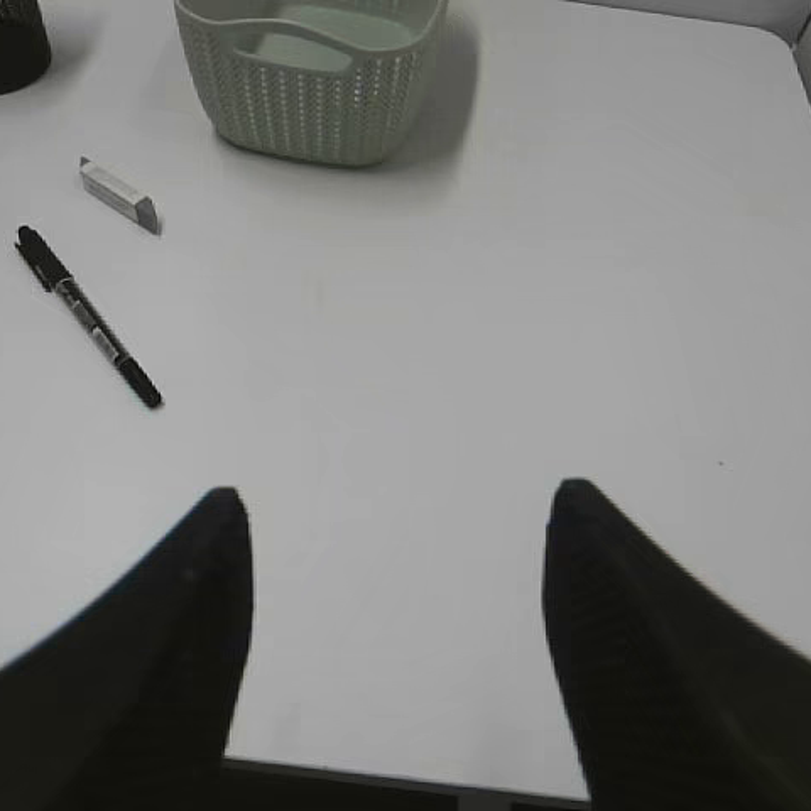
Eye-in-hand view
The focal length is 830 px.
Project the fingertip-to-basket at pixel x=320, y=80 vector onto the approach axis: how long is it in cm? 37.8
what's the forward distance to the eraser from the fingertips along the gripper's pointing direction
(in cm) 37.0
Up or down from the gripper's aim in the wrist cam: how far to the basket at pixel x=320, y=80 in cm? up 3.2
is the gripper right of the basket at pixel x=320, y=80 Yes
